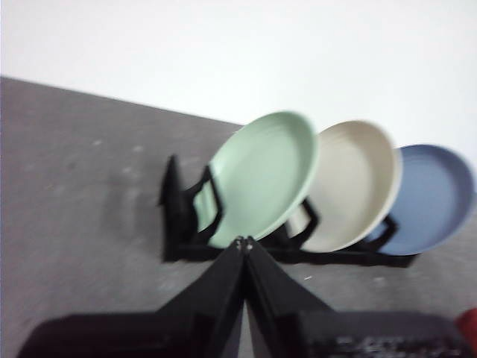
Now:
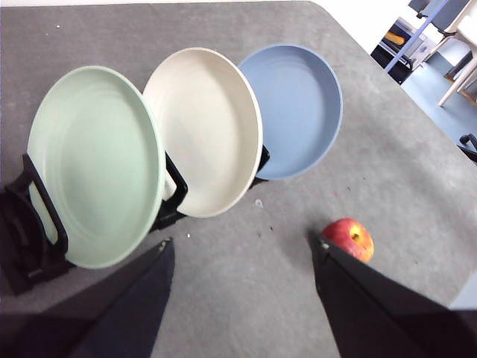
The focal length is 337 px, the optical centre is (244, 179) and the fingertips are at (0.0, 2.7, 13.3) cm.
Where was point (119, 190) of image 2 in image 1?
[268, 197]
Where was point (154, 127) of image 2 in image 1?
[314, 153]
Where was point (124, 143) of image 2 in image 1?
[282, 165]
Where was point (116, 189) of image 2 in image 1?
[266, 197]
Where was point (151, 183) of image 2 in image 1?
[294, 191]
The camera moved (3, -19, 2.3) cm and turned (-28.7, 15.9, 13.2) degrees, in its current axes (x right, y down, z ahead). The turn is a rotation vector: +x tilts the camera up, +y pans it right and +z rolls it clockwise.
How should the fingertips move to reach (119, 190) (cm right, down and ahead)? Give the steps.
In image 1: (268, 197)
Lens distortion: small
With the camera's turn undone = (268, 197) rotated by (28.7, -15.9, -13.2) degrees = (152, 21)
Shift in y = 21 - 190 = -169 px
Pixels from centre = 21 - 179 = -158 px
Depth = (focal length * move down - pixels from centre * move ahead) / shift = (337 * (-19) - (-158) * 2.3) / (-169) = (-6403 - (-363.4)) / (-169) = -6039.6 / (-169) = 35.7 cm
Right of the camera = (x - centre x) * depth / focal length = (119 - 244) * 35.7 / 337 = -13.2 cm
Down from the camera = (y - centre y) * depth / focal length = (190 - 179) * 35.7 / 337 = 1.2 cm
Offset = (right, down, depth) - fingertips = (-13.2, 1.2, 35.7) - (0.0, 2.7, 13.3) = (-13.2, -1.5, 22.4) cm
Between the fingers? no
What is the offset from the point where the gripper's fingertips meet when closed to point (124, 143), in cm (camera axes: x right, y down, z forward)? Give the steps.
In image 1: (282, 165)
Lens distortion: small
With the camera's turn undone = (282, 165) rotated by (28.7, -15.9, -13.2) degrees = (157, -23)
Shift in y = -23 - 143 = -166 px
Pixels from centre = -23 - 179 = -202 px
Depth = (focal length * move down - pixels from centre * move ahead) / shift = (337 * (-19) - (-202) * 2.3) / (-166) = (-6403 - (-464.6)) / (-166) = -5938.4 / (-166) = 35.8 cm
Right of the camera = (x - centre x) * depth / focal length = (124 - 244) * 35.8 / 337 = -12.7 cm
Down from the camera = (y - centre y) * depth / focal length = (143 - 179) * 35.8 / 337 = -3.8 cm
Offset = (right, down, depth) - fingertips = (-12.7, -3.8, 35.8) - (0.0, 2.7, 13.3) = (-12.7, -6.5, 22.5) cm
Between the fingers? no
